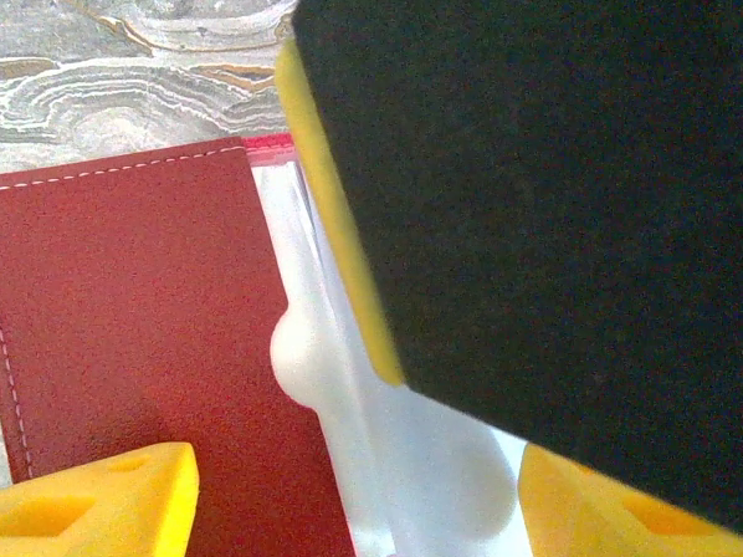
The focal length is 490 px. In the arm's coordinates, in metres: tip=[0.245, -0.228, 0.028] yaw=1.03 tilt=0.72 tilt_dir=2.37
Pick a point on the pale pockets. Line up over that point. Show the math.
Pale pockets: pixel (433, 485)
Where the gripper would land: (349, 464)
Gap right in the image ≈ 0.018 m
Gap up in the image ≈ -0.004 m
Image right, in the arm's axes = (cos(yaw), sin(yaw)) = (cos(1.03), sin(1.03)) = (0.515, 0.857)
Image up, in the arm's axes = (-sin(yaw), cos(yaw)) = (-0.857, 0.515)
Move = gap right × image right + gap up × image up = 0.018 × (0.515, 0.857) + (-0.004) × (-0.857, 0.515) = (0.013, 0.013) m
New position = tip + move = (0.245, -0.228) + (0.013, 0.013) = (0.258, -0.215) m
Length of the move = √(0.013² + 0.013²) = 0.018 m
Lined up before the move (within 0.02 m)? 0.018 < 0.02, so yes
